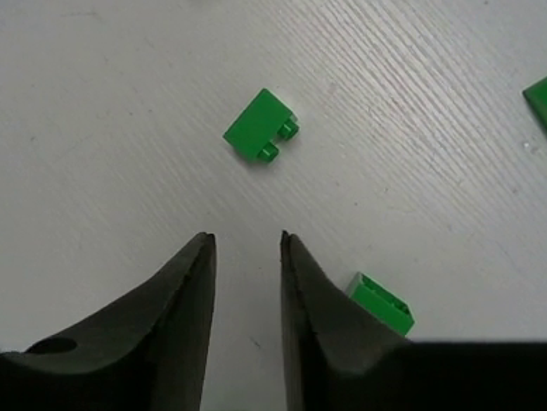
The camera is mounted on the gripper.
<question>Along the horizontal axis, is the gripper to the left of the green brick at (364, 290)?
1: No
2: Yes</question>
<answer>2</answer>
<question>Assess: does a 9 centimetres forward motion of the gripper take the fingertips past the green brick at (364, 290)?
1: No
2: Yes</question>
<answer>2</answer>
